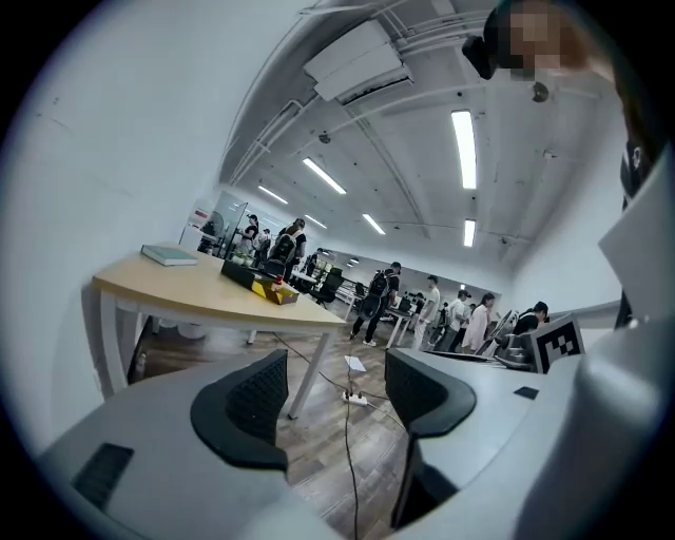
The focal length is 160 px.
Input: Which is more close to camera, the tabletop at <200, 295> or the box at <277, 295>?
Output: the tabletop
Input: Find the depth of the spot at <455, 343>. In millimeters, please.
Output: approx. 2834mm
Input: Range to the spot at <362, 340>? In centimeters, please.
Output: approx. 296.3cm
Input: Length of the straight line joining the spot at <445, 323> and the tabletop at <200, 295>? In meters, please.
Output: approx. 3.872m
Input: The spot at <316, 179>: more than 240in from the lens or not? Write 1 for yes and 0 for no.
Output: 0
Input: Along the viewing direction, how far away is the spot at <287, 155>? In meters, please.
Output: approx. 3.904m
